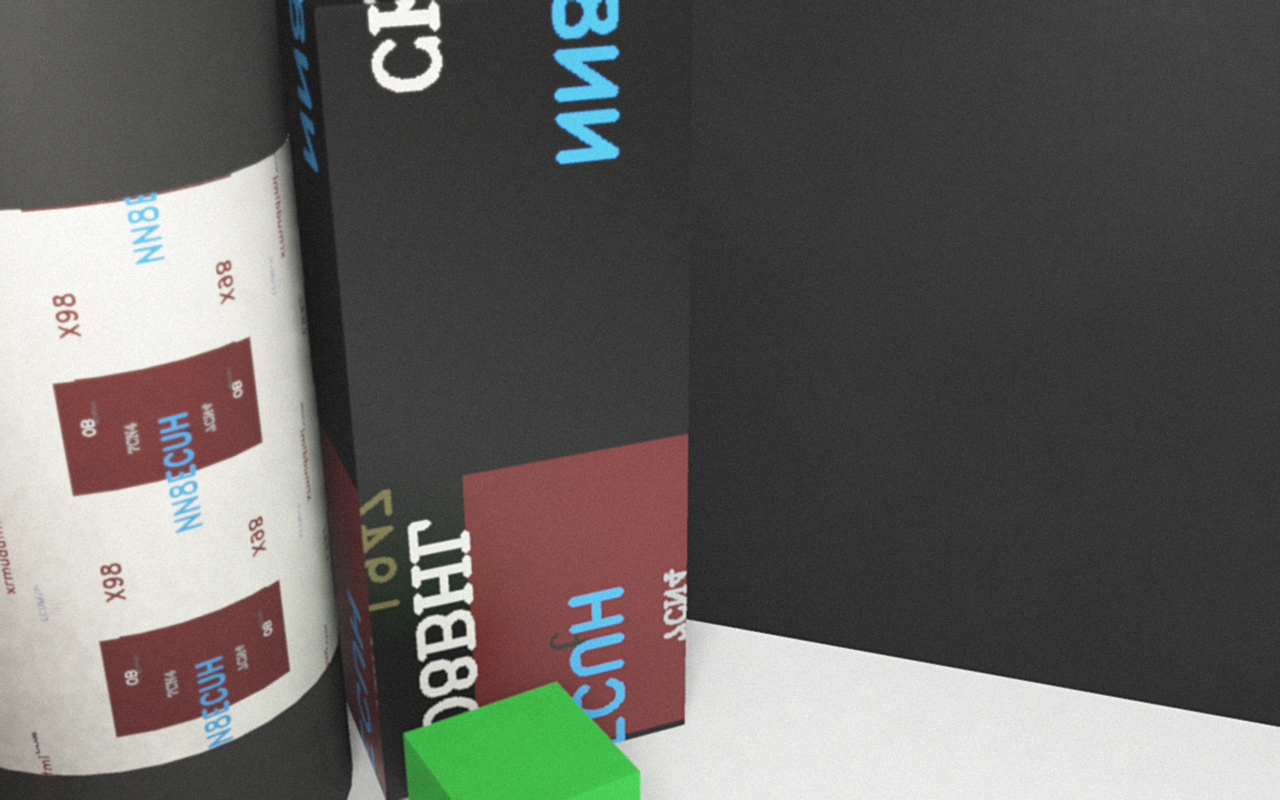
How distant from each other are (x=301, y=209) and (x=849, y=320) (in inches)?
14.83

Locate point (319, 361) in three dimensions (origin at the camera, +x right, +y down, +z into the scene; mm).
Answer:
(-72, -9, 325)

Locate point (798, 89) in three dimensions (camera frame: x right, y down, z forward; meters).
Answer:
(0.068, -0.133, 0.619)

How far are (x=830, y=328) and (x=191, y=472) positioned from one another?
423mm

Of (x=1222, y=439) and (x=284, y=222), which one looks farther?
(x=1222, y=439)

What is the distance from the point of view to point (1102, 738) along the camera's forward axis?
0.360 meters

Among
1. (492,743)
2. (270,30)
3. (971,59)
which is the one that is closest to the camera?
(270,30)

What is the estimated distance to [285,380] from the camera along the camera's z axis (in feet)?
0.943

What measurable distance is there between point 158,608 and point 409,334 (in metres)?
0.072

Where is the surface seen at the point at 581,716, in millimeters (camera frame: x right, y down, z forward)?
(-13, 68, 309)

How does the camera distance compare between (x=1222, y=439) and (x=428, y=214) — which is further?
(x=1222, y=439)

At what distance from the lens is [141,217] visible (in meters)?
0.250

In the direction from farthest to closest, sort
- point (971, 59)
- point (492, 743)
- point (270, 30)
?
point (971, 59) > point (492, 743) > point (270, 30)

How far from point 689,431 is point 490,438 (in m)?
0.392

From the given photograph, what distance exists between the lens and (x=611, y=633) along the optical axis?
345 mm

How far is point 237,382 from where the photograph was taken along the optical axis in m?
0.274

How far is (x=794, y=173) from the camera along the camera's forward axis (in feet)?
2.079

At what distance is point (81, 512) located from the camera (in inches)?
10.39

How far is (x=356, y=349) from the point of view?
0.961ft

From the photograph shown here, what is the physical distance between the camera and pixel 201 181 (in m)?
0.256

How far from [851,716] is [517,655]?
9.1 centimetres
